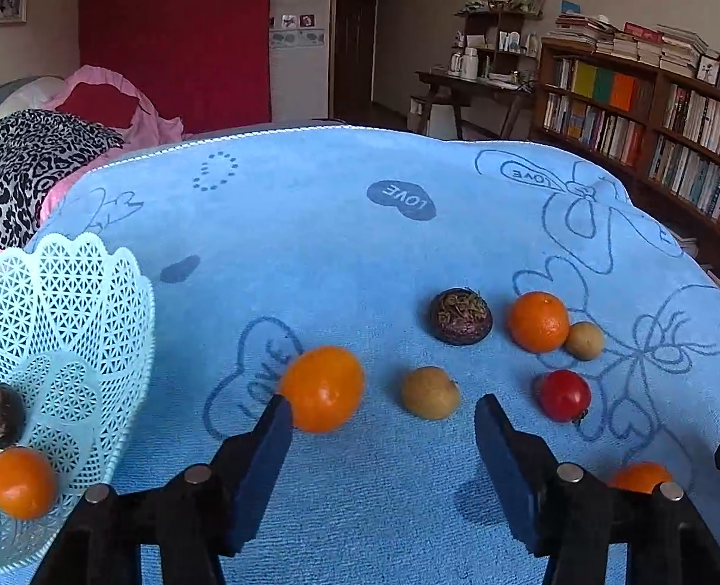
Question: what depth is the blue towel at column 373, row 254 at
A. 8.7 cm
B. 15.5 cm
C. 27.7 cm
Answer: C

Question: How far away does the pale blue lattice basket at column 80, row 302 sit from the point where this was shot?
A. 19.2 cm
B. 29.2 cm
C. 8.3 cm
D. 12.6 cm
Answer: A

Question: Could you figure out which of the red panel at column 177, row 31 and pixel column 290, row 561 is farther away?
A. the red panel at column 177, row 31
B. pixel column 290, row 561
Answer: A

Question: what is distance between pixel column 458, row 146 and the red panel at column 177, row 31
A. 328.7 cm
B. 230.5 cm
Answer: A

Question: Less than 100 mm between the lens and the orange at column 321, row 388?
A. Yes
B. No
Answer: B

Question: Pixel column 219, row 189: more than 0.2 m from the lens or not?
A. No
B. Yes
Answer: B

